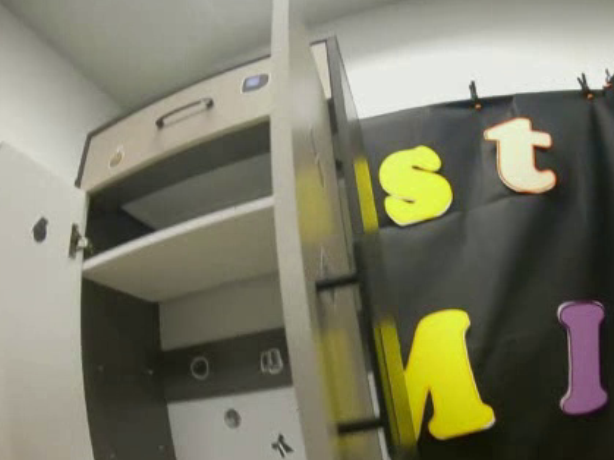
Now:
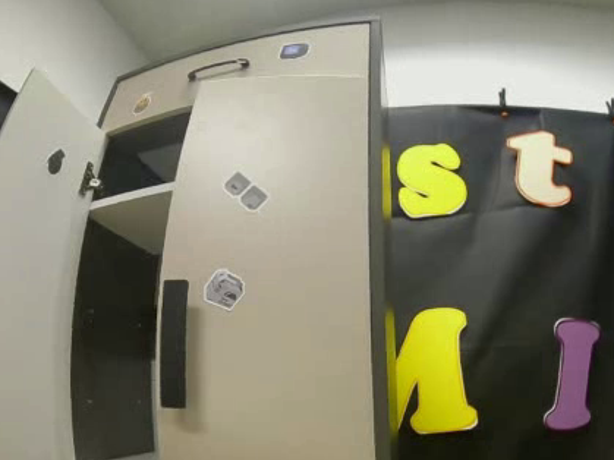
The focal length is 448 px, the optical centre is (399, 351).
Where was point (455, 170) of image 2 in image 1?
[436, 171]
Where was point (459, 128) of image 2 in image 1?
[434, 128]
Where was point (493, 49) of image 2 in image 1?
[457, 41]
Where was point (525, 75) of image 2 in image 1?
[492, 63]
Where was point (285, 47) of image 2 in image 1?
[245, 80]
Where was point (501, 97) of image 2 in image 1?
[472, 90]
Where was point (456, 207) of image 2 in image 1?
[443, 208]
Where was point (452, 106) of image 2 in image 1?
[424, 107]
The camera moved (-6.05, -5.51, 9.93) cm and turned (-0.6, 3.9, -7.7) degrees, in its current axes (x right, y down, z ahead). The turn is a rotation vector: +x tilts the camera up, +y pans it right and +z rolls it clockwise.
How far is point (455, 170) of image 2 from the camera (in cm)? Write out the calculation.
In image 1: (436, 171)
Lens distortion: too large to triangulate
Depth by eye ≈ 101.2 cm
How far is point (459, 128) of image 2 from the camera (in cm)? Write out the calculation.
In image 1: (434, 128)
Lens distortion: too large to triangulate
Depth by eye ≈ 102.3 cm
